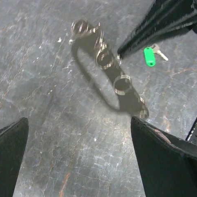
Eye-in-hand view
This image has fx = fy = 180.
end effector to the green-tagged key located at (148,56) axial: 26 centimetres.
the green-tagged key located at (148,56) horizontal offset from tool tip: Right: 16 centimetres.
